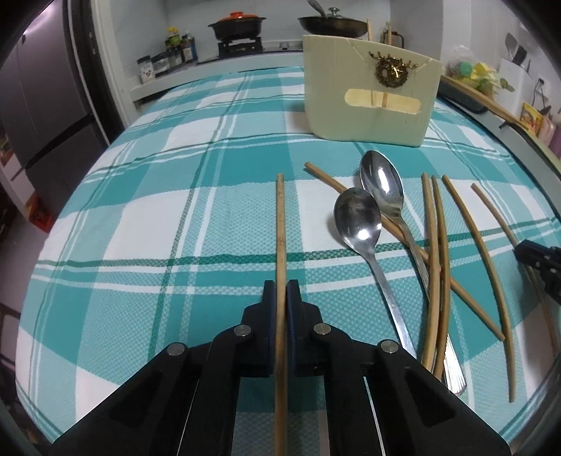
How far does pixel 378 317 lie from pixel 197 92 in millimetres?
596

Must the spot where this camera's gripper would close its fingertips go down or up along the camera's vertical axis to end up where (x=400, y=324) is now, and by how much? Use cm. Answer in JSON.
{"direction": "down", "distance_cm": 1.9}

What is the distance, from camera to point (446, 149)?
0.226 m

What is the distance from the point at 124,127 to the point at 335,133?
2.498 ft

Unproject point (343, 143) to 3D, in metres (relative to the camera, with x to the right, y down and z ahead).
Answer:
(0.074, -0.101, 0.226)

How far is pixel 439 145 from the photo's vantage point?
0.760ft

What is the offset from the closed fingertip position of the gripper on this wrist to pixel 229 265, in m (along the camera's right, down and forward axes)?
(-0.032, -0.013, 0.008)

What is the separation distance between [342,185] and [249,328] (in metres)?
0.139

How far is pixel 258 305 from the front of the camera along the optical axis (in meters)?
0.099

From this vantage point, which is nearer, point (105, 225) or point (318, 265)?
point (318, 265)

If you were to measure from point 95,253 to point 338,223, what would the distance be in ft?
0.713

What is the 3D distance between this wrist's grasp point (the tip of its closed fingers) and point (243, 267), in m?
0.026

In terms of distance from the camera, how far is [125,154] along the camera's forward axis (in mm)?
268

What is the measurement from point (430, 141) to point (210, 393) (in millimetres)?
353

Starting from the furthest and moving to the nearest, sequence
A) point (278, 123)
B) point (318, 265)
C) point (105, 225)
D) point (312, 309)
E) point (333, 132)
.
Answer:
point (278, 123) → point (333, 132) → point (105, 225) → point (318, 265) → point (312, 309)

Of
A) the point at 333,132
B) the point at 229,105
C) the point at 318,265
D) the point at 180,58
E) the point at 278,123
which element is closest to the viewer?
the point at 318,265

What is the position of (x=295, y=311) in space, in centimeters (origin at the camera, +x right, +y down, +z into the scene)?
(0.8, 3.6, 9.5)

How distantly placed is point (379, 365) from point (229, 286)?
0.097m

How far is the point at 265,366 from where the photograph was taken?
0.065m

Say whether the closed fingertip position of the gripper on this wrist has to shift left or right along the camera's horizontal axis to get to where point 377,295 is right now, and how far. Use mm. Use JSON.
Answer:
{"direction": "right", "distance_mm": 60}

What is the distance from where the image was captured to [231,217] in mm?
165

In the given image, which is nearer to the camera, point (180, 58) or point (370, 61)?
point (370, 61)

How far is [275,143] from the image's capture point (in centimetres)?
23.3

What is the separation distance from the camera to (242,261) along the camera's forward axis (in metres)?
0.140

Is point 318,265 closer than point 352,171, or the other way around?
point 318,265

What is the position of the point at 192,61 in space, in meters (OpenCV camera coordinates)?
(-0.447, -0.882, 0.794)

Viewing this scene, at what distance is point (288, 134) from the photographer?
24.4cm
